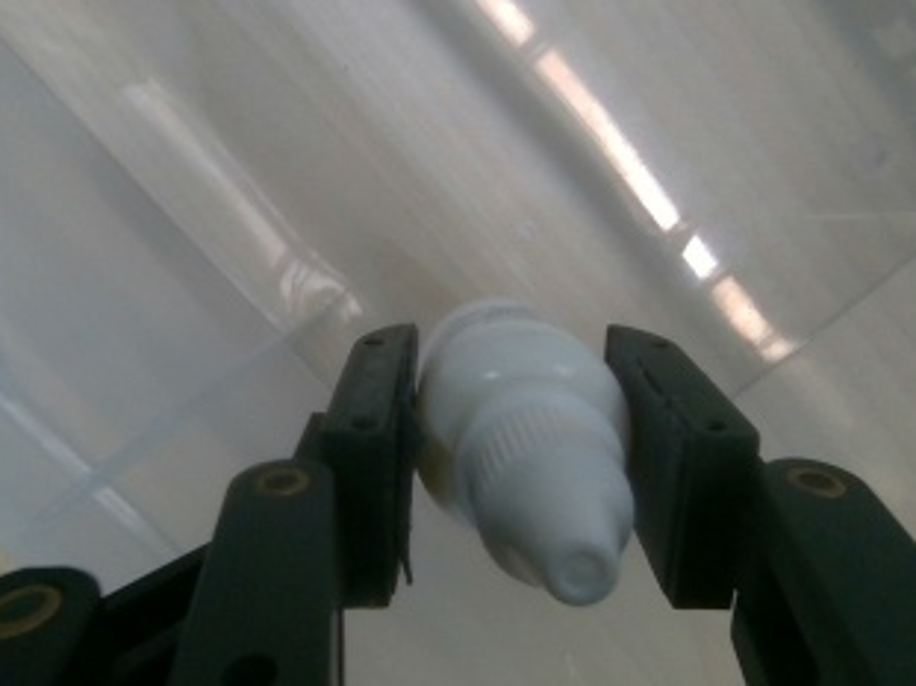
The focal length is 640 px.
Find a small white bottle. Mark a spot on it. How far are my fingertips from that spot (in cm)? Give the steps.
Where the fingertips would meet: at (500, 369), depth ≈ 11.2 cm
Small white bottle: at (522, 398), depth ≈ 7.9 cm
Ahead = object depth − fingertip depth = 7.9 − 11.2 = -3.3 cm
Right of the fingertips ≈ 0.0 cm
Down from the fingertips ≈ 0.2 cm
Distance = √(ahead² + right² + down²) = √((-3.3)² + 0.0² + 0.2²) = 3.3 cm
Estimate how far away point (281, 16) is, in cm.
15.9
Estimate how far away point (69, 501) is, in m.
0.188
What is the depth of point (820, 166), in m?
0.165
